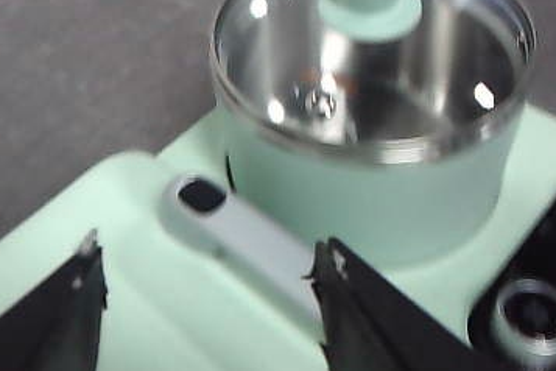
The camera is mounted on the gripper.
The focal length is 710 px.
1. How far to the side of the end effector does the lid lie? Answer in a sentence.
The left-right offset of the lid with respect to the end effector is 7.8 cm to the right.
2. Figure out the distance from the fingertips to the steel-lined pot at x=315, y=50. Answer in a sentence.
The distance from the fingertips to the steel-lined pot is 29.5 cm.
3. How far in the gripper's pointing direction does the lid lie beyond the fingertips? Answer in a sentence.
Along where the gripper points, the separation between its tips and the lid is 21.7 cm.
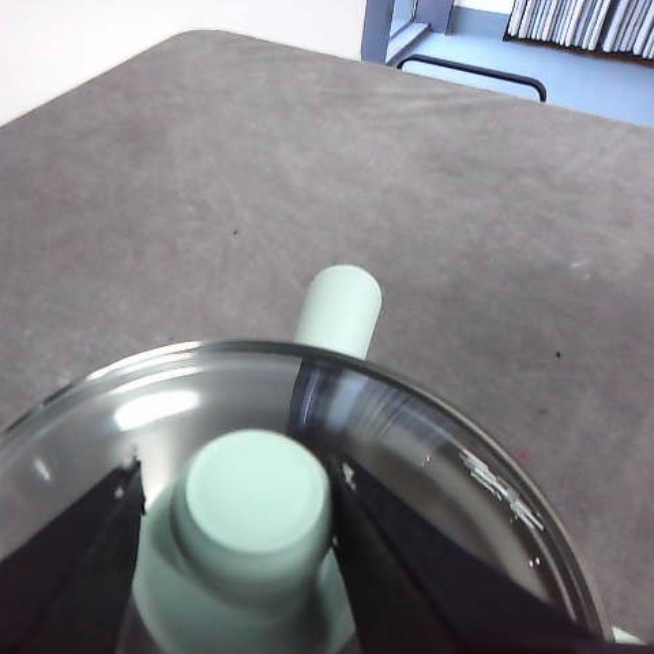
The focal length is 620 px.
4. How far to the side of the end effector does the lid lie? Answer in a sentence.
The left-right offset of the lid with respect to the end effector is 2.7 cm to the left.
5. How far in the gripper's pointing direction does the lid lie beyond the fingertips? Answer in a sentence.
Along where the gripper points, the separation between its tips and the lid is 6.4 cm.
